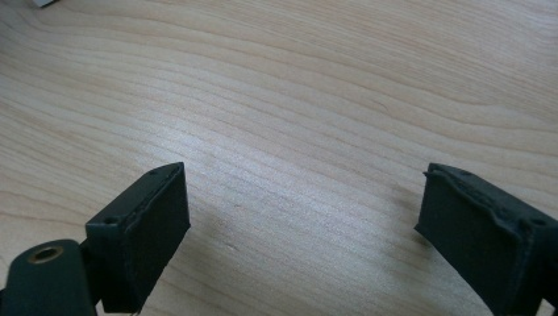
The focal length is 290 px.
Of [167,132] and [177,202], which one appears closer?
[177,202]

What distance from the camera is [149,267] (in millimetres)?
71

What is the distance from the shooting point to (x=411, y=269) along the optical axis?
9.9 cm

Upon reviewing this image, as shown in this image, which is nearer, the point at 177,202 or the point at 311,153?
the point at 177,202

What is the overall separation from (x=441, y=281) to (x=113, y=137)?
0.142 metres

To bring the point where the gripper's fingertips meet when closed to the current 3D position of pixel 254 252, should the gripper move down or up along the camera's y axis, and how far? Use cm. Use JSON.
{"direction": "down", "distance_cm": 2.6}

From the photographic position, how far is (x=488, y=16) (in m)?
0.141

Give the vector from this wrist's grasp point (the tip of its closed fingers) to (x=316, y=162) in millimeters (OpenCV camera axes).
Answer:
(7, -7, 4)

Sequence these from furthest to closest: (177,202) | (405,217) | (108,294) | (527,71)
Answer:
(527,71) > (405,217) > (177,202) > (108,294)

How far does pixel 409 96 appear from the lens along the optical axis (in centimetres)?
12.6

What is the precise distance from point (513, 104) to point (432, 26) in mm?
52

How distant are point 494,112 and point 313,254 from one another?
3.85 inches

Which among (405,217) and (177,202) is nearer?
(177,202)

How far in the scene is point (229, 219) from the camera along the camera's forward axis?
0.359 feet

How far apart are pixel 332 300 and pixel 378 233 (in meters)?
0.029

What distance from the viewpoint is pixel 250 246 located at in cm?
10.5

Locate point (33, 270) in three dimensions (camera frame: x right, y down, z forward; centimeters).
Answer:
(-4.8, 2.2, 5.5)

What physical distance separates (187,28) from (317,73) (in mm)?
73

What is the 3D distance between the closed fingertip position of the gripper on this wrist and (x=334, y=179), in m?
0.014

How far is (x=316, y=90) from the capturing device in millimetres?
130

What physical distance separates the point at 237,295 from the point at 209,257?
0.017 m

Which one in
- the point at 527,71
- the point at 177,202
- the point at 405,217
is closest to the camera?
the point at 177,202

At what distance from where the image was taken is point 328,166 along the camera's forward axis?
116 mm

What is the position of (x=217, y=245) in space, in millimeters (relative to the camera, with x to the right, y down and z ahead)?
(-22, 32, 106)

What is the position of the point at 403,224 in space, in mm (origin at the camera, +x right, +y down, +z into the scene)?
(47, 24, 105)

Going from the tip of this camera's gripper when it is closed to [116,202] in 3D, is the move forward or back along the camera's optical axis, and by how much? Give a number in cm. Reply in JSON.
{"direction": "back", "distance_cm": 4.3}

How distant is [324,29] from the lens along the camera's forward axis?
144 millimetres
